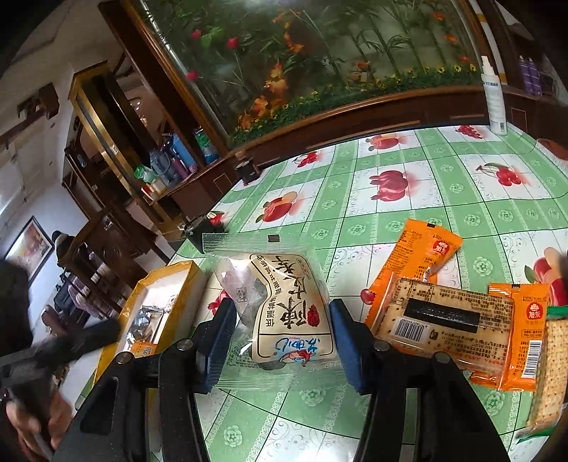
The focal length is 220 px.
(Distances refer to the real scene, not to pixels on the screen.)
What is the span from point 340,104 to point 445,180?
1.00 meters

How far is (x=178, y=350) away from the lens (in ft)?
0.23

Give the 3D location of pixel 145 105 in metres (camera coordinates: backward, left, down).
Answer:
(-1.652, 1.458, -1.508)

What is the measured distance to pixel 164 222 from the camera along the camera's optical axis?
2.10 meters

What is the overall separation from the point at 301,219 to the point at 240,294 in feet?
0.81

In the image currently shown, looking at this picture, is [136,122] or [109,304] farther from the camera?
[136,122]

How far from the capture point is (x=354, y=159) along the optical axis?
0.41m

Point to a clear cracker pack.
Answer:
[444,320]

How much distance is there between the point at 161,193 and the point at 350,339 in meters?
2.06

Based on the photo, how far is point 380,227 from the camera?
24.7cm

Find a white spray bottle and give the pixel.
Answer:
[493,96]

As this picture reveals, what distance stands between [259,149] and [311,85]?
1.712 ft

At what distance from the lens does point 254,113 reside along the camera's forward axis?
116.4cm

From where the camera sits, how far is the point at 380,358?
2.69 inches

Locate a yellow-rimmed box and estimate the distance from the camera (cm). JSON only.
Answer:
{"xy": [167, 270], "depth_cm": 35.1}

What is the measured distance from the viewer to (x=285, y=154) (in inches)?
49.25

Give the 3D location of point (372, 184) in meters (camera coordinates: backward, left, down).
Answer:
(-0.320, -0.148, -0.097)

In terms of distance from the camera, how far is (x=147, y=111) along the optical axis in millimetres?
1674

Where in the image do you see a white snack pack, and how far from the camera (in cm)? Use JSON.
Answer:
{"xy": [288, 284], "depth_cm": 10.5}

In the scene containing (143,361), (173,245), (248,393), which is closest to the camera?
(143,361)

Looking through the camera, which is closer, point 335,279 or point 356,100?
point 335,279
